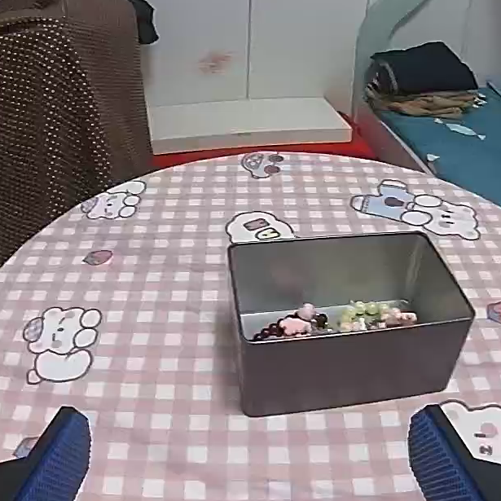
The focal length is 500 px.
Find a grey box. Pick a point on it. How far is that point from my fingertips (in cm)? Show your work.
Where the fingertips would meet: at (254, 413), depth ~ 13.1 cm
Grey box: at (334, 370), depth ~ 28.9 cm
Forward = object depth - fingertip depth = 28.9 - 13.1 = 15.8 cm
Right of the fingertips ~ 4.6 cm
Down from the fingertips ~ 1.7 cm
Straight-line distance = sqrt(forward**2 + right**2 + down**2) = sqrt(15.8**2 + 4.6**2 + 1.7**2) = 16.5 cm
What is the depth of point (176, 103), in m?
1.65
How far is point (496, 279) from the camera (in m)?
0.42
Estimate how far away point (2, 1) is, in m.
1.11
